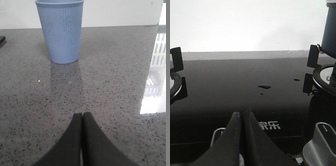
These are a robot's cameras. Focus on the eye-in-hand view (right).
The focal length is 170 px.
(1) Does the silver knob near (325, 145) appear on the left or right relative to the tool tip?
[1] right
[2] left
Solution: 1
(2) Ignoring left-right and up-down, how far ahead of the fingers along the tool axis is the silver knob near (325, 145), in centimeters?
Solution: 2.2 cm
